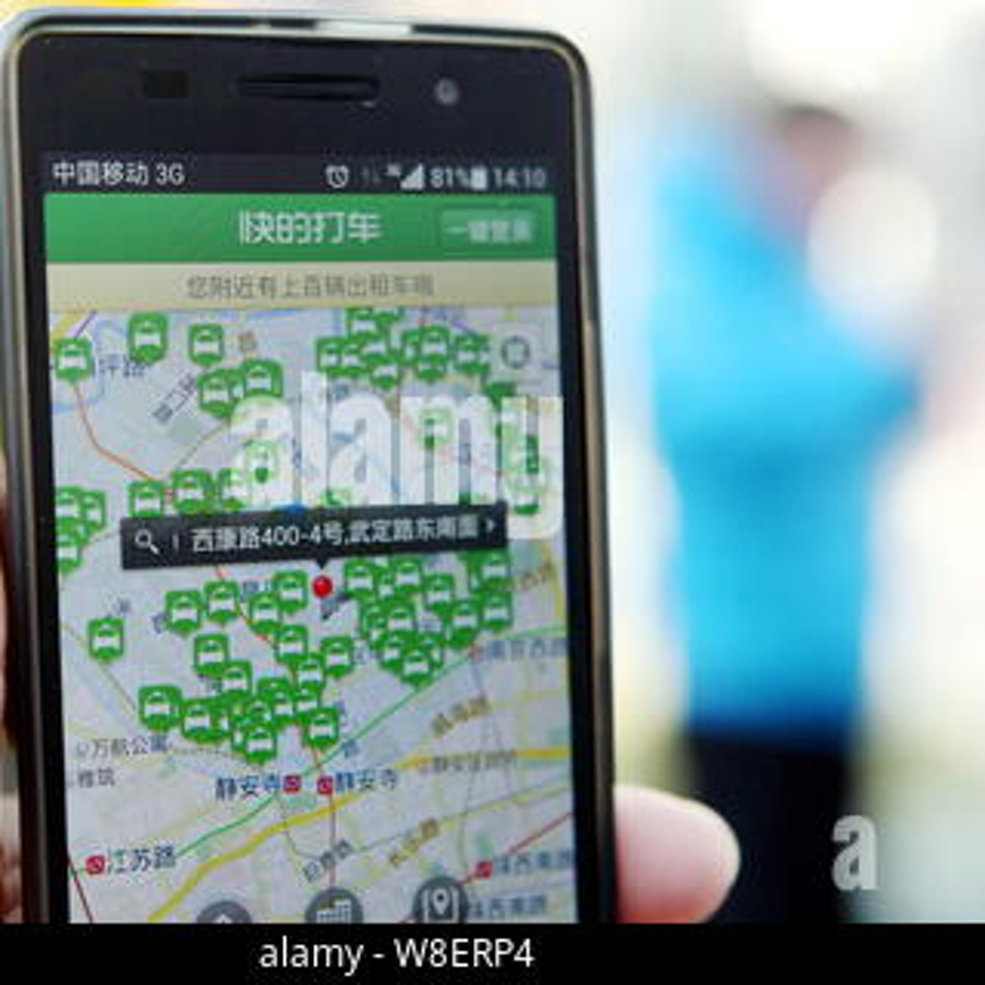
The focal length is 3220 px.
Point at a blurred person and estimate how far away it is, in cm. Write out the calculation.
Location: (764, 494)
Opposite edges: (752, 136), (789, 918)
Size in the image = sqrt((789 - 752)**2 + (918 - 136)**2) = 783 px
Real size ~ 115.0 cm
Distance from the camera = focal length * real size / size in the image = 3220 * 115.0 / 783 = 472.9 cm
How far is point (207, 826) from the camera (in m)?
3.009
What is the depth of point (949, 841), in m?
6.113
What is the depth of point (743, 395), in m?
4.605
